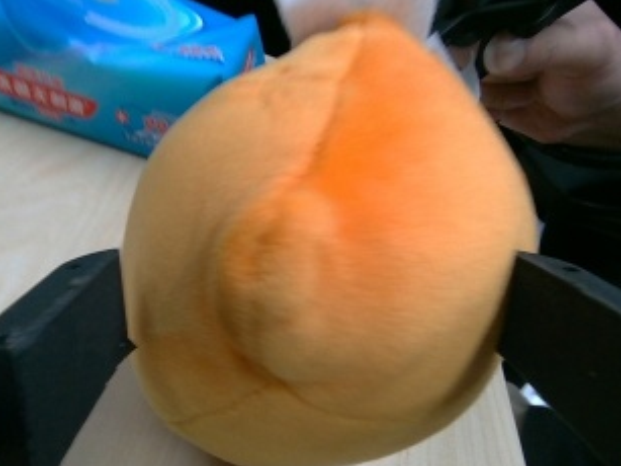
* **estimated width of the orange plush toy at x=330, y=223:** 9 centimeters
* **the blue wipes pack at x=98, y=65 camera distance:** 22 centimeters
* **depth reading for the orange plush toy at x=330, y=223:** 8 centimeters
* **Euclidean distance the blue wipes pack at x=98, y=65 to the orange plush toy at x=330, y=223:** 19 centimeters
